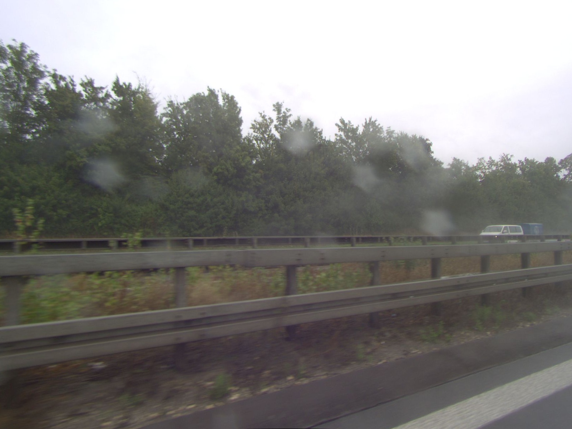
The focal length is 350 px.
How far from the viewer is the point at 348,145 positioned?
42.1 metres

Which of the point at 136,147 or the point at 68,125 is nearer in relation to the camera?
the point at 68,125

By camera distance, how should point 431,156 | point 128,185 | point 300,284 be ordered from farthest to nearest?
point 431,156, point 128,185, point 300,284

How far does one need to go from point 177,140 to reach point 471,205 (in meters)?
38.9

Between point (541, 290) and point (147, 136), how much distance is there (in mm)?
30574

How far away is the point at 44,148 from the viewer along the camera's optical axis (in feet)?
83.1

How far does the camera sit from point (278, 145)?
34.7 m

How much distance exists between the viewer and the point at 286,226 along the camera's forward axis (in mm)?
31203

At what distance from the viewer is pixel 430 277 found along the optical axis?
5.47m

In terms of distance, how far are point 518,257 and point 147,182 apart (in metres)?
26.9

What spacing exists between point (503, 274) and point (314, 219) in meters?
27.5

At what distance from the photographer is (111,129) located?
28.0 m

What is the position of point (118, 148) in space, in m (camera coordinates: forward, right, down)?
(27.57, -13.01, -4.96)

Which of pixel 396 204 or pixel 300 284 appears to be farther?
pixel 396 204

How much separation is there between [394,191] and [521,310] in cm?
3932

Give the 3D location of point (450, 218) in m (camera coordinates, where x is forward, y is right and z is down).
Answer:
(43.40, 20.41, 0.50)

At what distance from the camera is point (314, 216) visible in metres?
33.2

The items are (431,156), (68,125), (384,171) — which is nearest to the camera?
(68,125)

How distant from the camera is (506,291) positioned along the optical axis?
6.80 m

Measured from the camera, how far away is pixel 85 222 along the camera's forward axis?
24.8 meters

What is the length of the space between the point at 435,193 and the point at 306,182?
20.1 metres

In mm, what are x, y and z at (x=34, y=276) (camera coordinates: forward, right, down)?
(3021, -2144, 510)

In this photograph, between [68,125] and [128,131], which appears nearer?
[68,125]
